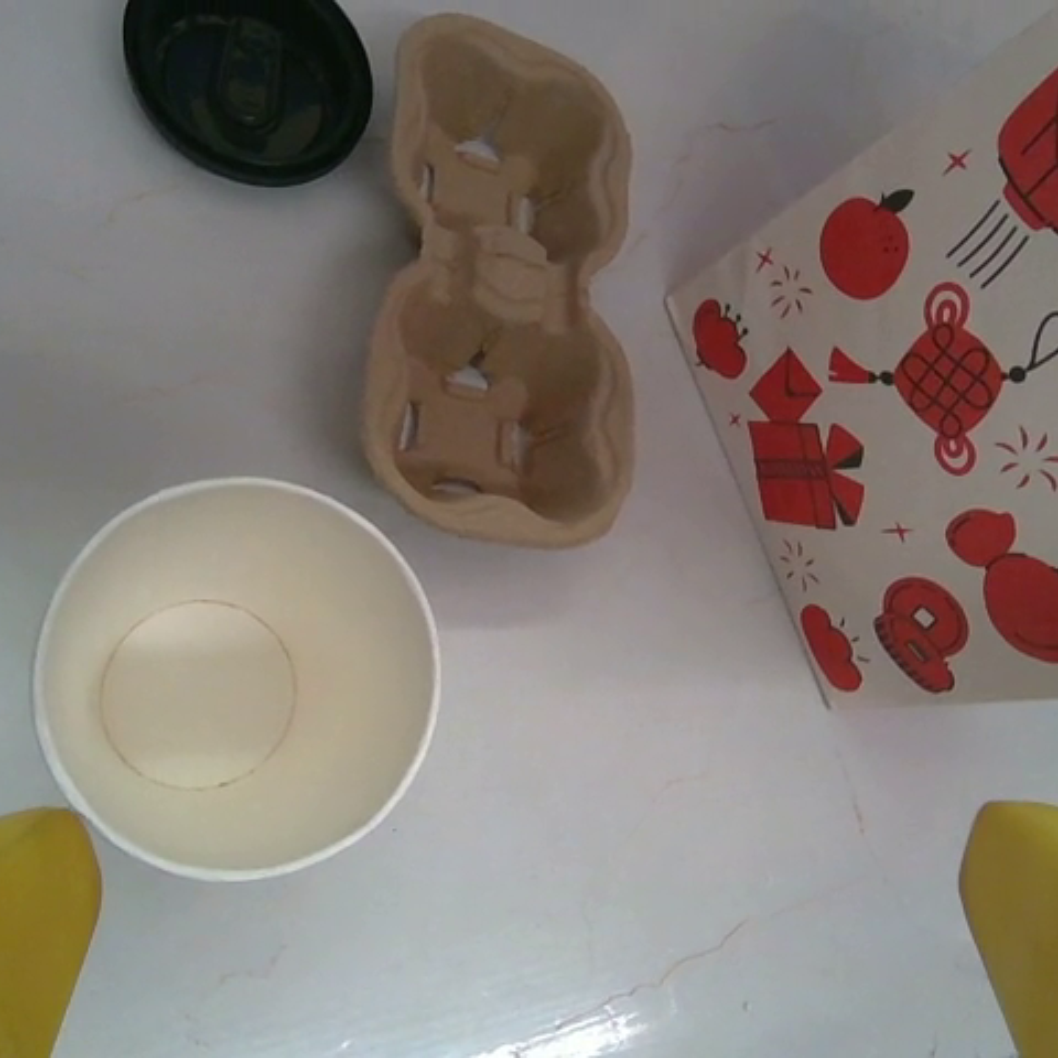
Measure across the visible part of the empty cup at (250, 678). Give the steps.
Physical size ≈ 8.5 cm
Edges: (34, 678), (437, 678)
Apparent size = 437 − 34 = 403 px
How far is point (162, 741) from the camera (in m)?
0.270
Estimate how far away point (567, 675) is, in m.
0.345
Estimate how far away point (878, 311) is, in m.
0.312
